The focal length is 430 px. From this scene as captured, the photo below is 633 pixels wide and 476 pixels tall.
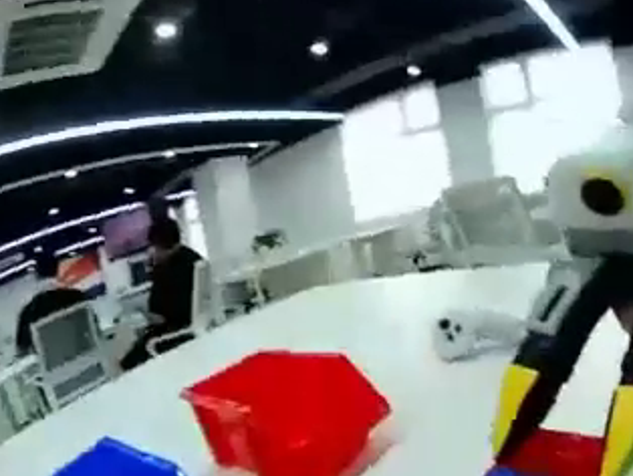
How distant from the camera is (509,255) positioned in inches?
64.31

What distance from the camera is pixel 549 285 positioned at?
0.212 metres

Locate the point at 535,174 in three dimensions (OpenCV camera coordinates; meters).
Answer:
(2.388, -0.801, 4.322)

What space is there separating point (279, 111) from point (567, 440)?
16.892 ft

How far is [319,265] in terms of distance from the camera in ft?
14.146

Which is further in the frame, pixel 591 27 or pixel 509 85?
pixel 509 85

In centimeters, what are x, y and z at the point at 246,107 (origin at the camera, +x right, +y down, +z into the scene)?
(-85.4, -147.4, 466.6)

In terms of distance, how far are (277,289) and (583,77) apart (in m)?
4.064

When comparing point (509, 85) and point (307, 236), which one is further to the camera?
point (307, 236)

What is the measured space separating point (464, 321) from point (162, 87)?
3888mm

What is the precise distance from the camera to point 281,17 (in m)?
3.147

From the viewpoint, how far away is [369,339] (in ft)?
2.161

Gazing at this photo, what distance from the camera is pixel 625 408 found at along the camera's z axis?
0.417 feet

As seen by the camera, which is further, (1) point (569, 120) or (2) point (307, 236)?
(2) point (307, 236)

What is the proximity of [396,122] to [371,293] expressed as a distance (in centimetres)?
469.7

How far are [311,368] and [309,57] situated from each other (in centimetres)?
410.9

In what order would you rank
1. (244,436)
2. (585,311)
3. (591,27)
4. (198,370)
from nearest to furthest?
(585,311), (244,436), (198,370), (591,27)

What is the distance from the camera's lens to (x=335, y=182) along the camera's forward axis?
591.2 centimetres

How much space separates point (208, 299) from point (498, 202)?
1.606 m

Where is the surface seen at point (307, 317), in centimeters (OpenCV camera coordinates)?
(-2.3, 18.1, 97.4)

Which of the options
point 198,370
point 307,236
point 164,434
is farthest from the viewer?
point 307,236

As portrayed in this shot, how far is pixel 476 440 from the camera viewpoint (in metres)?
0.291

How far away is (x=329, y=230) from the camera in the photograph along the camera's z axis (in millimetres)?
5996
